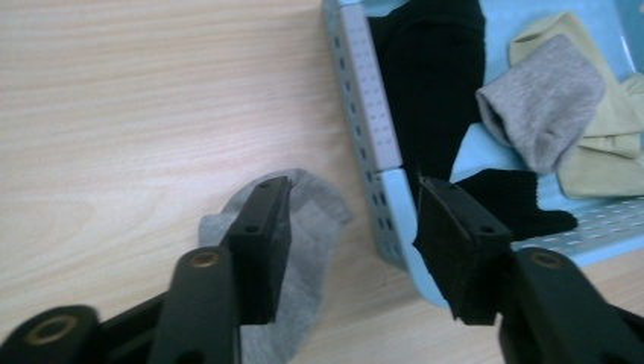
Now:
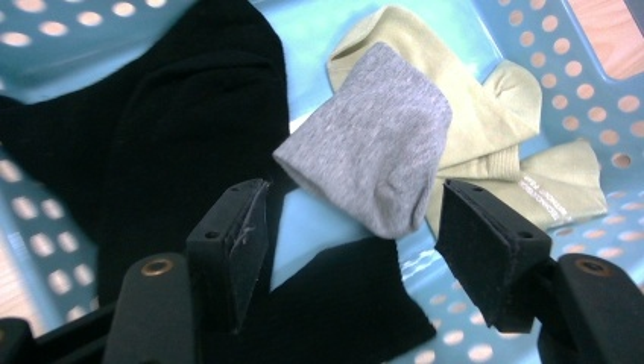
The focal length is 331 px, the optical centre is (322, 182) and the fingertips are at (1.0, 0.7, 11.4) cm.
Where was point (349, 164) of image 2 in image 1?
[524, 111]
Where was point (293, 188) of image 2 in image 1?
[476, 121]
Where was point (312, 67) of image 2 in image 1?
[497, 45]
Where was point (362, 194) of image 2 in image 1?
[530, 133]
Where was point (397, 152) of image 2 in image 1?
[559, 111]
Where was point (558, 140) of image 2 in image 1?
out of view
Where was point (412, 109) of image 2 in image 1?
[581, 82]
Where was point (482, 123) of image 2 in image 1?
[615, 111]
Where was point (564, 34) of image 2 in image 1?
out of view
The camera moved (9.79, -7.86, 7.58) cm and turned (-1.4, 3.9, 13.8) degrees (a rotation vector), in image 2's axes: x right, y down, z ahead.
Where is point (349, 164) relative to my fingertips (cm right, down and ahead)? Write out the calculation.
Same point in image 1: (524, 111)
Lens distortion: small
Corrected for the turn = (524, 111) rotated by (1.4, -3.9, -13.8) degrees = (473, 63)
Shift in x = 473 − 349 = 124 px
Pixels from centre = 473 − 322 = 151 px
Depth = (focal length × move right − pixels from centre × move ahead) / shift = (331 × 9.79 − 151 × 7.58) / 124 = (3240.49 − 1144.58) / 124 = 2095.91 / 124 = 16.9 cm
Right of the camera = (x − centre x) × depth / focal length = (349 − 322) × 16.9 / 331 = 1.4 cm
Down from the camera = (y − centre y) × depth / focal length = (164 − 182) × 16.9 / 331 = -0.9 cm
From the fingertips = (right, down, depth) − fingertips = (1.4, -0.9, 16.9) − (1.0, 0.7, 11.4) = (0.4, -1.6, 5.5) cm
If I closed now, would that point be between the fingertips? no
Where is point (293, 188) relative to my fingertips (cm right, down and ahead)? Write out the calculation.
Same point in image 1: (476, 121)
Lens distortion: small
Corrected for the turn = (476, 121) rotated by (1.4, -3.9, -13.8) degrees = (431, 83)
Shift in x = 431 − 293 = 138 px
Pixels from centre = 431 − 322 = 109 px
Depth = (focal length × move right − pixels from centre × move ahead) / shift = (331 × 9.79 − 109 × 7.58) / 138 = (3240.49 − 826.22) / 138 = 2414.27 / 138 = 17.5 cm
Right of the camera = (x − centre x) × depth / focal length = (293 − 322) × 17.5 / 331 = -1.5 cm
Down from the camera = (y − centre y) × depth / focal length = (188 − 182) × 17.5 / 331 = 0.3 cm
From the fingertips = (right, down, depth) − fingertips = (-1.5, 0.3, 17.5) − (1.0, 0.7, 11.4) = (-2.5, -0.4, 6.1) cm
If I closed now, would that point be between the fingertips? no
